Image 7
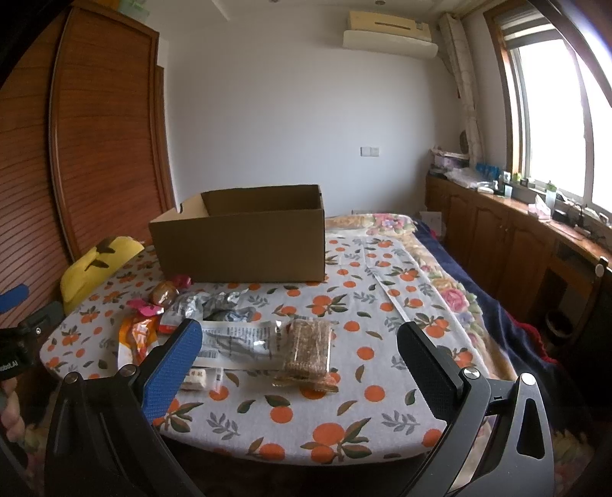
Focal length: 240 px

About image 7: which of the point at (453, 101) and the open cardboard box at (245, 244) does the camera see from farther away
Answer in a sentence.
The point at (453, 101) lies farther out.
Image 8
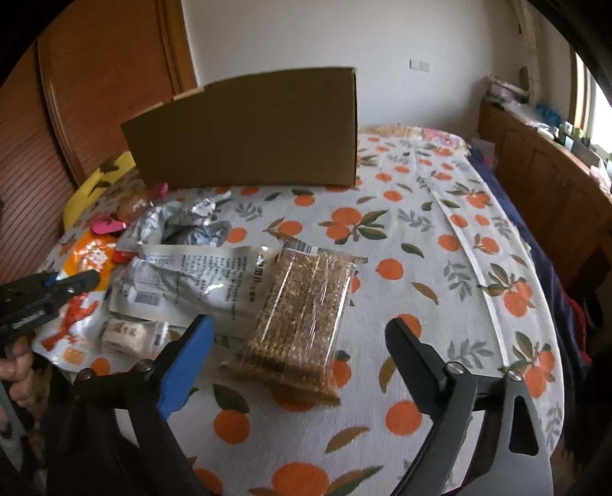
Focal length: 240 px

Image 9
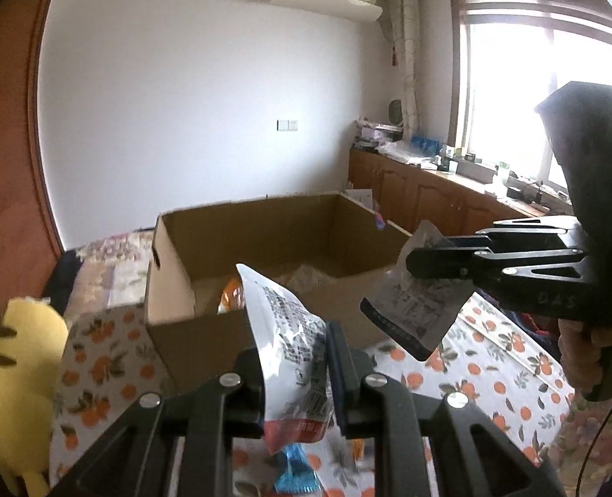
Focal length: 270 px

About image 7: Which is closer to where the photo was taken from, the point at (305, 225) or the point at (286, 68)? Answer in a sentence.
The point at (305, 225) is closer.
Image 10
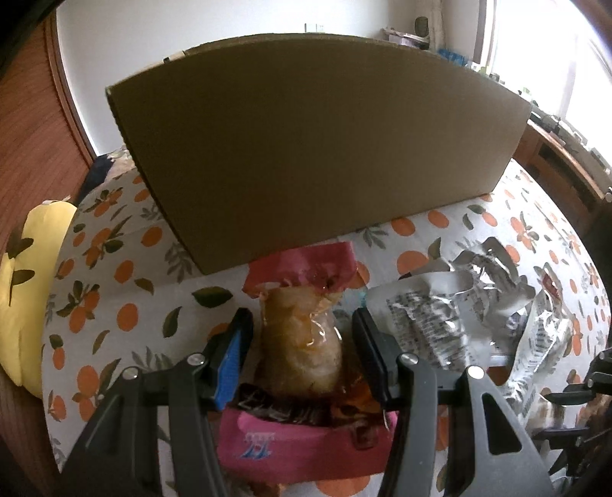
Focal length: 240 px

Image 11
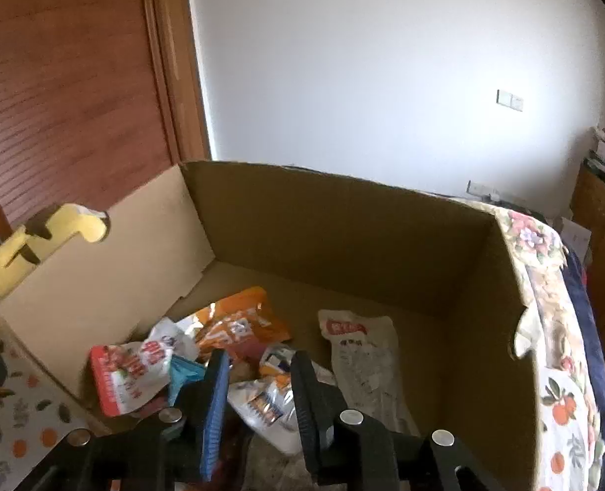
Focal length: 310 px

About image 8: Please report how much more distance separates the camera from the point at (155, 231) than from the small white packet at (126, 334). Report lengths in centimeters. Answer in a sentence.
It's 7.0 centimeters deeper.
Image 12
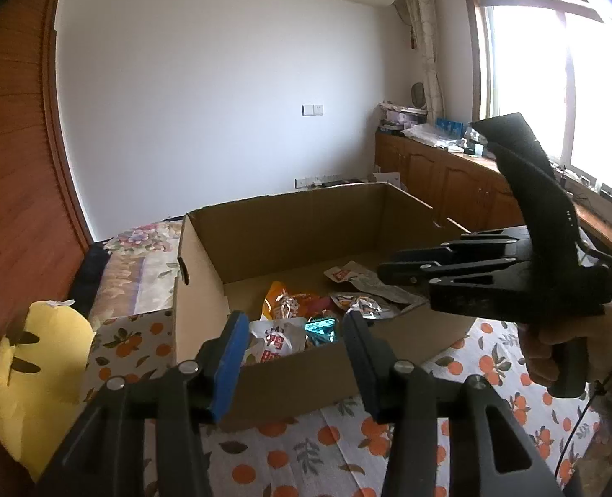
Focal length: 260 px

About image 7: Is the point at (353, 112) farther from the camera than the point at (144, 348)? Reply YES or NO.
YES
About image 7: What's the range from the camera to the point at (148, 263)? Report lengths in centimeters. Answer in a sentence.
That's 48.3 centimeters.
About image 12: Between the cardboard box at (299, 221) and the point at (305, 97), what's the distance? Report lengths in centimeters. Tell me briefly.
Best guess: 175.5 centimeters.
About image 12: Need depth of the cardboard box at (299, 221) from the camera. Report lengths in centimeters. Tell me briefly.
Estimated at 36.7 centimeters.
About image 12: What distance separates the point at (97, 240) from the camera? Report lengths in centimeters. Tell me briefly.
Estimated at 164.2 centimeters.
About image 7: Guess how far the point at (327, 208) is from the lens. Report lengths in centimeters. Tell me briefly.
Depth: 221.3 centimeters.
